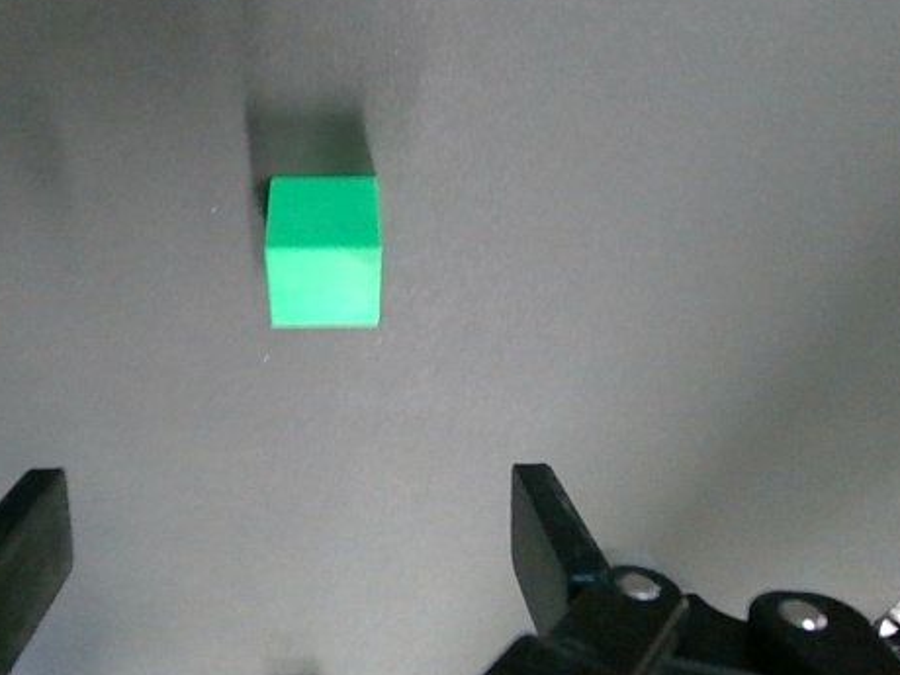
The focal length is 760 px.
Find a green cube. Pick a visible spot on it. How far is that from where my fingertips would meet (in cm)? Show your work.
Where the fingertips would meet: at (292, 516), depth ≈ 16.4 cm
Green cube: at (323, 225), depth ≈ 22.9 cm
Forward = object depth - fingertip depth = 22.9 - 16.4 = 6.5 cm
Right of the fingertips ≈ 0.5 cm
Down from the fingertips ≈ -6.3 cm
Total distance = sqrt(forward^2 + right^2 + down^2) = sqrt(6.5^2 + 0.5^2 + (-6.3)^2) = 9.1 cm
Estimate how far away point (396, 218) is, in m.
0.258
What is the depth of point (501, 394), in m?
0.325
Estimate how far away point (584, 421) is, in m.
0.340
